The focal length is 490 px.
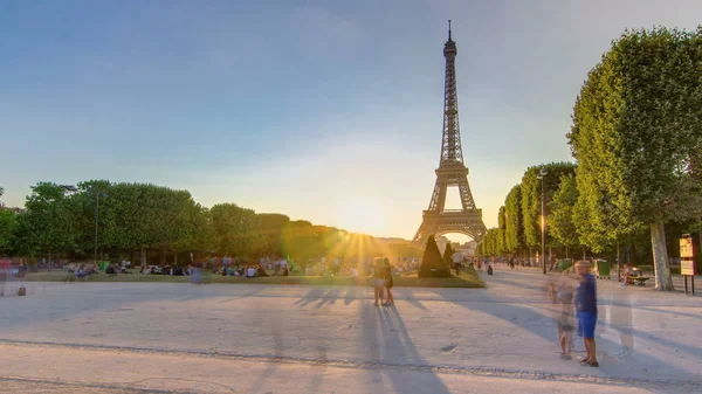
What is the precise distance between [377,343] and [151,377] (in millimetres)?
4288

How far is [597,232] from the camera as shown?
25.7 metres

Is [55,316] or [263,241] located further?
[263,241]

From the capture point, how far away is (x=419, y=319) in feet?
42.7

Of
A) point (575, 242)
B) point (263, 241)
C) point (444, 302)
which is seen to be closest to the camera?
point (444, 302)

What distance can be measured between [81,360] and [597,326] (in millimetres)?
11136

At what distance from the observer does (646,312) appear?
48.6 ft

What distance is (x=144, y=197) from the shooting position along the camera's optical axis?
57.2 metres

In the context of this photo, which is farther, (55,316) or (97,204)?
(97,204)

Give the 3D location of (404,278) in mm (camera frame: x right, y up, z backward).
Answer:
(2863, -4405, -26328)

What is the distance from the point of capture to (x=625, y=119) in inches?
869

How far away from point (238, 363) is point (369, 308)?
8163mm

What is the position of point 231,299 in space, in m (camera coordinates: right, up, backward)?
(-4.59, -3.94, -18.73)

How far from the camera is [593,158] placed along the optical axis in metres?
25.2

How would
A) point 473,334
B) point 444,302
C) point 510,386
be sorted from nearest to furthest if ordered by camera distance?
point 510,386
point 473,334
point 444,302

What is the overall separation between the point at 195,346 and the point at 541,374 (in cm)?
619

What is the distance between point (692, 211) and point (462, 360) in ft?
63.5

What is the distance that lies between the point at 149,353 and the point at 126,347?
2.59 feet

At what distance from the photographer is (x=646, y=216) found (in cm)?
2223

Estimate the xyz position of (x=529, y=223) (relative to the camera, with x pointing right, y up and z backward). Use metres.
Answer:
(19.11, -2.88, -52.44)

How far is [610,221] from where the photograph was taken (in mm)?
24078

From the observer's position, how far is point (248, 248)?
7025cm

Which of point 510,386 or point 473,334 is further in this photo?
point 473,334
